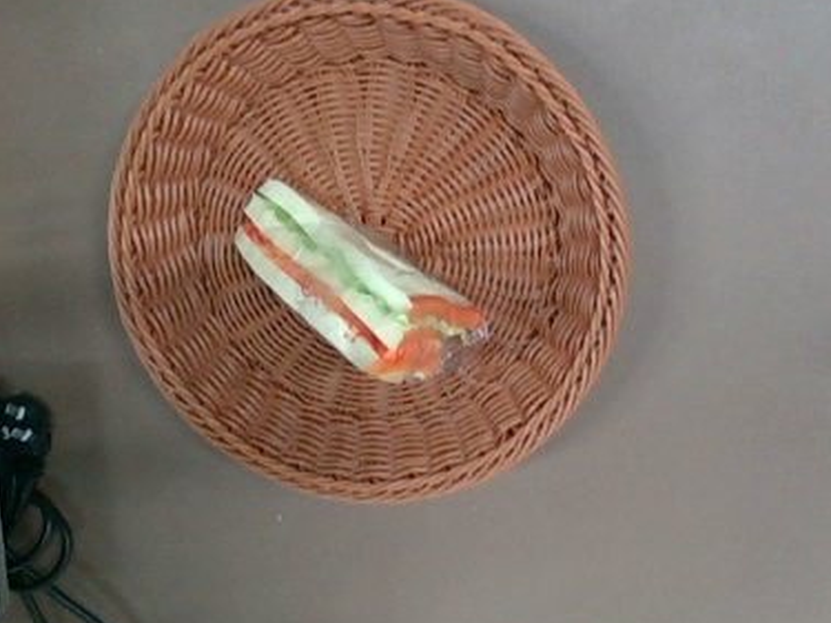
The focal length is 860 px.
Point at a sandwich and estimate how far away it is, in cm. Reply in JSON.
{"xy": [360, 284], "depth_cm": 46.5}
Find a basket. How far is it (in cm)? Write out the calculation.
Pixel: (504, 131)
Endpoints: (109, 241), (628, 241)
Size in the image = 628 - 109 = 519 px
True size ≈ 29.0 cm
Depth = focal length · true size / size in the image = 860 · 29.0 / 519 = 48.1 cm
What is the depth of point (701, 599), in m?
0.567
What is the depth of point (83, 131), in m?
0.513
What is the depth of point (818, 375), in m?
0.527
